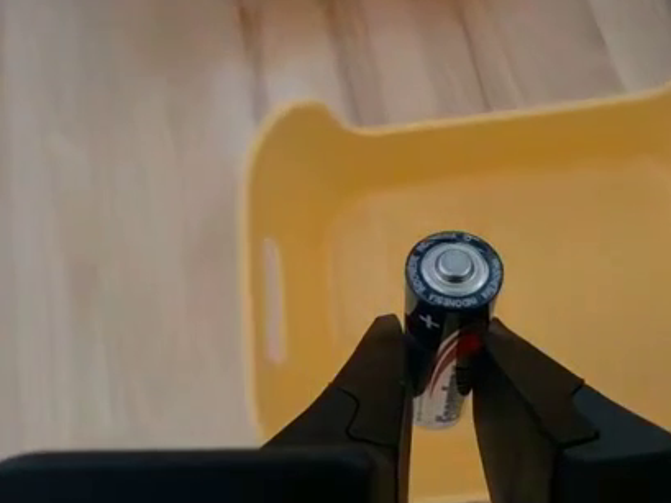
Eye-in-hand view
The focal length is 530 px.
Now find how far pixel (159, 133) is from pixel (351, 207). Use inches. 4.6 inches.
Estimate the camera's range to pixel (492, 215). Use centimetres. 25.3 centimetres.
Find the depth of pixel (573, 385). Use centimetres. 7.3 centimetres.
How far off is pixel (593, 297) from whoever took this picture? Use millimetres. 235 millimetres.
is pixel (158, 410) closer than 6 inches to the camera No.
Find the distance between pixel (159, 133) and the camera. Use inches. 11.7 inches.
